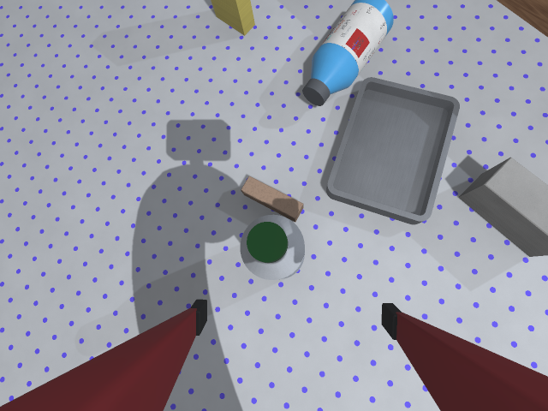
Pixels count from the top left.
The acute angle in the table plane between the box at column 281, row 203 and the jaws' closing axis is 28 deg.
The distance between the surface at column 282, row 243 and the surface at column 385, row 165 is 19 centimetres.
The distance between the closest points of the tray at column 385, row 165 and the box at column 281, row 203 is 3 centimetres.
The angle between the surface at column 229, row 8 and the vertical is 0 deg.
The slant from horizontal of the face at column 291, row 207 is 0 deg.
